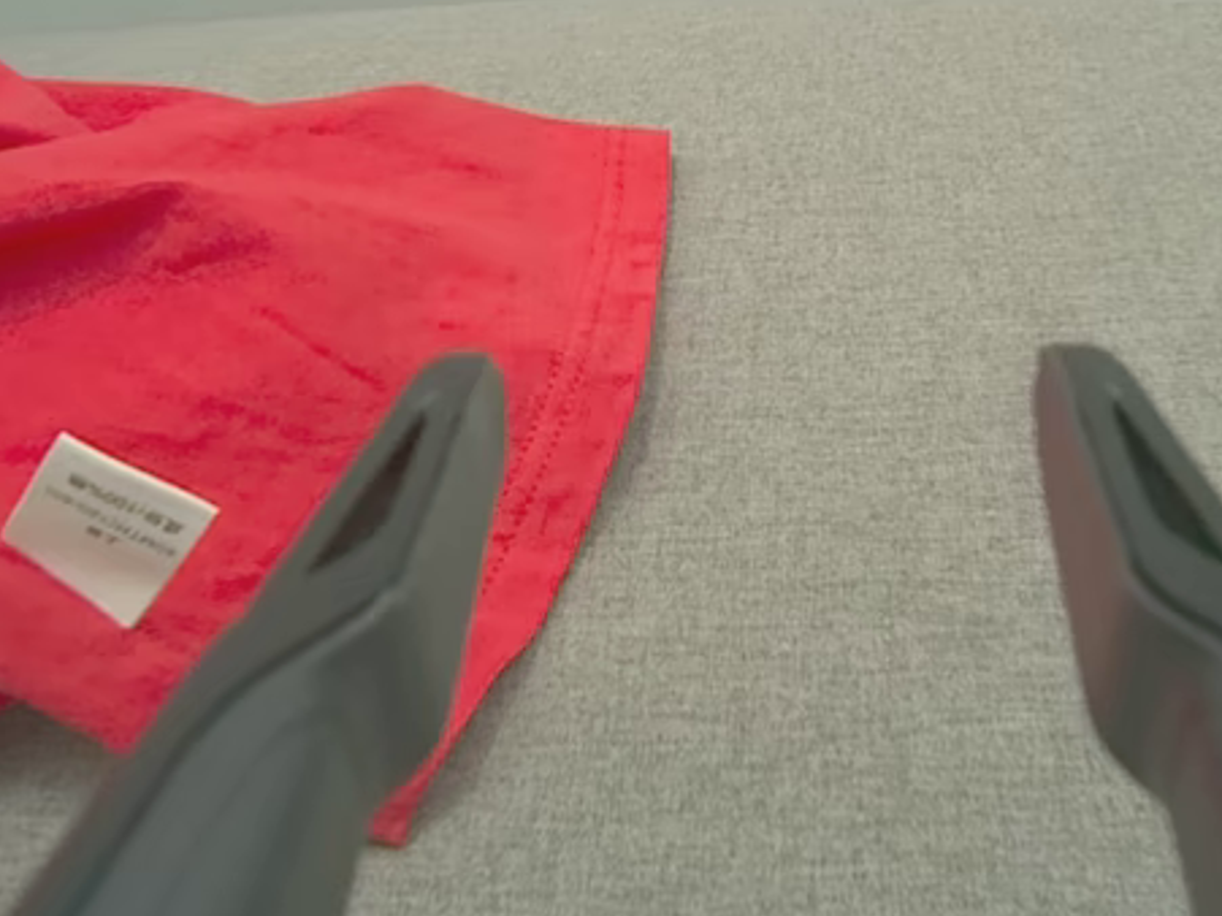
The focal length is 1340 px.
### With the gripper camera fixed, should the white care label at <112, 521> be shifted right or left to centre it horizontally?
Right

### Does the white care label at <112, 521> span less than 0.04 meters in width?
Yes

